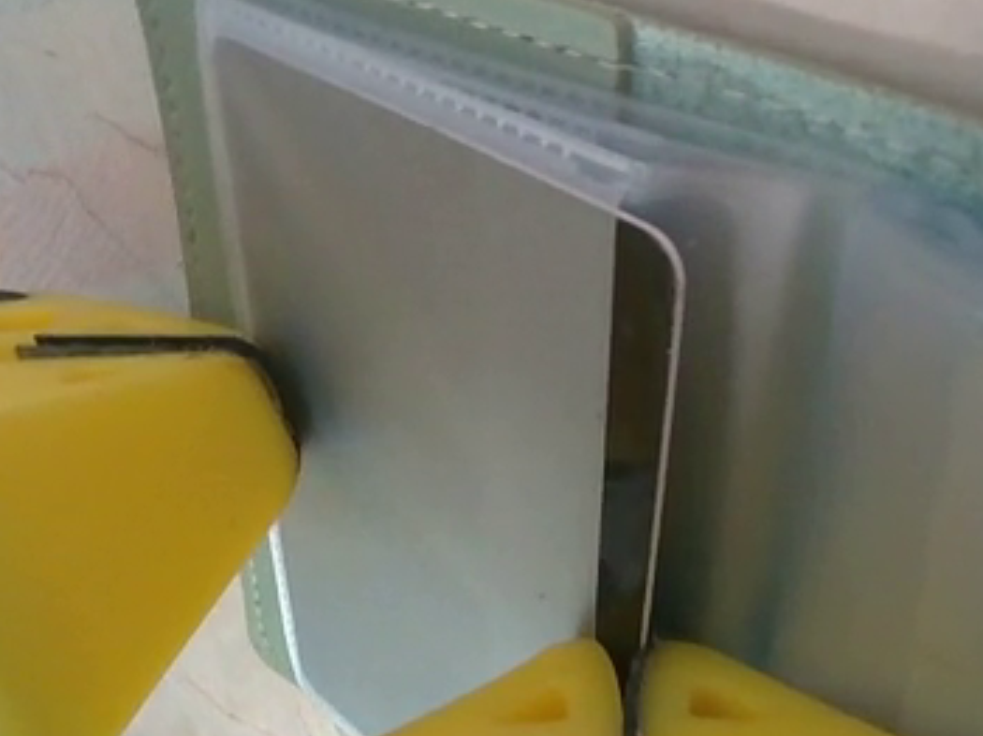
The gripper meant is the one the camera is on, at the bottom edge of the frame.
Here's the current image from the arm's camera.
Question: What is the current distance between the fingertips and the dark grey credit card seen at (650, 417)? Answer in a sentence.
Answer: Right now, the dark grey credit card seen at (650, 417) is 28 mm from the gripper tips.

